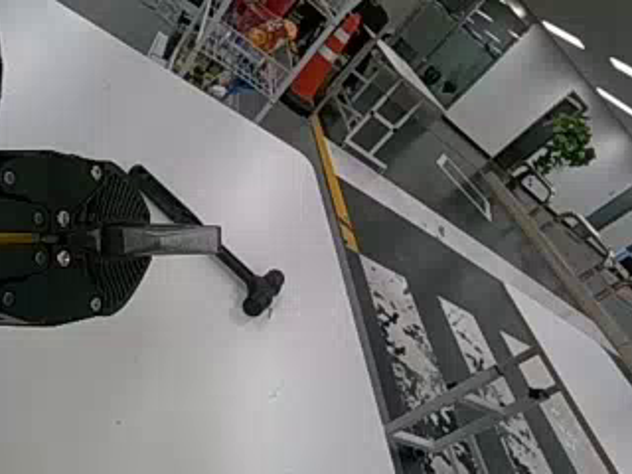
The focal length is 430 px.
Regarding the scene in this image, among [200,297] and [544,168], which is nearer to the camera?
[200,297]

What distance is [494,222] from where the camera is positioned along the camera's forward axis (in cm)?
595.1

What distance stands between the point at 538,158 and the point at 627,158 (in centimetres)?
185.3

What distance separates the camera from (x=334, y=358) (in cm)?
48.4

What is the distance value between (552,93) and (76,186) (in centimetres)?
942.2

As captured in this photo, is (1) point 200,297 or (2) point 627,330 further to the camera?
(2) point 627,330

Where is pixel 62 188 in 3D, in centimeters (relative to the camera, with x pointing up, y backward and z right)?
(1.8, -15.5, -9.6)

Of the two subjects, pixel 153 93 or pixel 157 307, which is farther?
pixel 153 93

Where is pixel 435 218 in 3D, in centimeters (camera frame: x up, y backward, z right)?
(17.4, -407.3, 109.6)

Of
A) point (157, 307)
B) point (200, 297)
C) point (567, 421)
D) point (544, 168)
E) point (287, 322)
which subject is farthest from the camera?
point (544, 168)

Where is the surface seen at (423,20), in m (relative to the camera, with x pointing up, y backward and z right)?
(3.493, -7.020, 1.719)

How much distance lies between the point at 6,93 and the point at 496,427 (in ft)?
8.08

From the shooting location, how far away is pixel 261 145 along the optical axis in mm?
728

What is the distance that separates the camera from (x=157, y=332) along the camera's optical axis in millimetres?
347

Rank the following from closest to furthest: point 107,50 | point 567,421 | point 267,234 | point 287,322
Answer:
point 287,322, point 267,234, point 107,50, point 567,421

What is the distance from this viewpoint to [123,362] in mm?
310

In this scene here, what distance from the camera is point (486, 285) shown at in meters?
3.72

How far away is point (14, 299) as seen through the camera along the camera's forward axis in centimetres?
13.9

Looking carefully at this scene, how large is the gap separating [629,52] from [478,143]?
8.900 feet

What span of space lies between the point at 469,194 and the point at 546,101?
3.56m

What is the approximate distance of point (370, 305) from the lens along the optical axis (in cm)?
219.9

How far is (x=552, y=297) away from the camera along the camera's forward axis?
5144 mm

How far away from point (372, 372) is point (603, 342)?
470.0 centimetres
